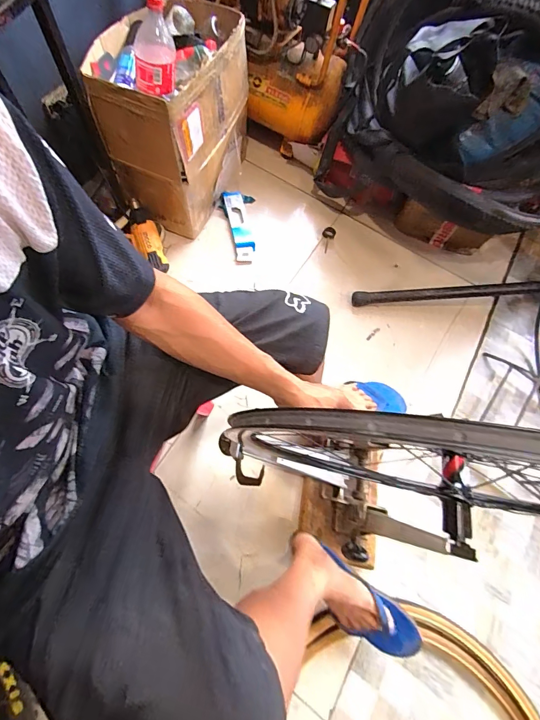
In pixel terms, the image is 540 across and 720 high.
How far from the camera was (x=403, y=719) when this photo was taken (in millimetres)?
965

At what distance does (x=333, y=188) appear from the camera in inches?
46.43

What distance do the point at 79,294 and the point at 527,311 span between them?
1335 millimetres

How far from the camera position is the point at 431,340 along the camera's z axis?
118.8 cm

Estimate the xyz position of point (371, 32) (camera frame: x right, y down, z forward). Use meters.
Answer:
(0.306, -0.981, 0.912)

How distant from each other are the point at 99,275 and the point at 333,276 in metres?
0.980

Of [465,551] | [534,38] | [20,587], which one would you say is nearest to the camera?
[20,587]

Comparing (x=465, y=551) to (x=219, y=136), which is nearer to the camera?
(x=465, y=551)

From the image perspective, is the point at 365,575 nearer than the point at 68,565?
No

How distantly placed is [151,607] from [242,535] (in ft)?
1.783

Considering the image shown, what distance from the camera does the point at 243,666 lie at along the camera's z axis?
0.505m

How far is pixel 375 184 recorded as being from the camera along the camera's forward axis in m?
1.055

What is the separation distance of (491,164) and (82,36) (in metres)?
1.166

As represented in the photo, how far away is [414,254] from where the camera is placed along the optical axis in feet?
4.025

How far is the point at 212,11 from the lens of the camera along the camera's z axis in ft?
2.657

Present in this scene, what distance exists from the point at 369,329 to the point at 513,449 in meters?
0.908

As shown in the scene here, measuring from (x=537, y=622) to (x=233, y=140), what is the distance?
1439mm

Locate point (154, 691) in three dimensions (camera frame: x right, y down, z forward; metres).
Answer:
(-0.124, 0.327, 0.452)

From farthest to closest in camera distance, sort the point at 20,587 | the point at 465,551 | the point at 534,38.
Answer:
1. the point at 534,38
2. the point at 465,551
3. the point at 20,587

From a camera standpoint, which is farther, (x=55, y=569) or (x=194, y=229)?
(x=194, y=229)

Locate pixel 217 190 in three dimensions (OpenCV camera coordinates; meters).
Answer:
(-0.177, -0.588, 1.120)

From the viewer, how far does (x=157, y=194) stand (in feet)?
3.205

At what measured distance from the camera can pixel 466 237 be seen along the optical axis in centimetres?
120.7
